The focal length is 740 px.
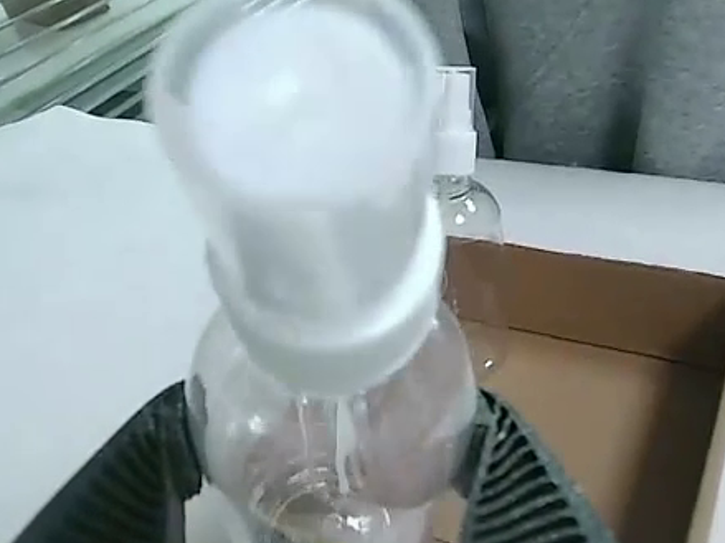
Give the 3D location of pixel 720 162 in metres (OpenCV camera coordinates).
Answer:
(0.227, -0.069, 0.480)

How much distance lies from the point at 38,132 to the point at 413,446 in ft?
2.18

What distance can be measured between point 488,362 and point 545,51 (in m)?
0.24

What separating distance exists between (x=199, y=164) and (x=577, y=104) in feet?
1.56

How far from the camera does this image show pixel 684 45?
1.494ft

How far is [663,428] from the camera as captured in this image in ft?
1.10

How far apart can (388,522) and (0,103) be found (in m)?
0.87

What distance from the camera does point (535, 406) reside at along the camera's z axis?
0.35 m

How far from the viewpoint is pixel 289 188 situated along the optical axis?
0.252ft

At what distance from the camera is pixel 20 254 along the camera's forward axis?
1.727 feet

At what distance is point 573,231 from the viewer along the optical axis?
1.466 feet

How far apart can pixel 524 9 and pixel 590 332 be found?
23.6cm

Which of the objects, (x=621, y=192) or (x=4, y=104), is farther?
(x=4, y=104)

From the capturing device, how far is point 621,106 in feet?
1.64

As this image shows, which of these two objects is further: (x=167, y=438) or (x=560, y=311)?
(x=560, y=311)

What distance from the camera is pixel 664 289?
34.6 centimetres

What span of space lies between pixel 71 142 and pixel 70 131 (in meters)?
0.03

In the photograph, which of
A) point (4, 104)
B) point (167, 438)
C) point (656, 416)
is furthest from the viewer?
point (4, 104)

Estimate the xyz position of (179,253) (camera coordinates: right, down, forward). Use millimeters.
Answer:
(-122, -12, 494)

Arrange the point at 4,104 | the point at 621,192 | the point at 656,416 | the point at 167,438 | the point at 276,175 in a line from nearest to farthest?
the point at 276,175
the point at 167,438
the point at 656,416
the point at 621,192
the point at 4,104

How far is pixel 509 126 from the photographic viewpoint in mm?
551

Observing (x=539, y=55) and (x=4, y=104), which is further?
(x=4, y=104)

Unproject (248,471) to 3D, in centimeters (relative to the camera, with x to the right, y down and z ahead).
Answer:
(-1.8, 3.2, 11.7)
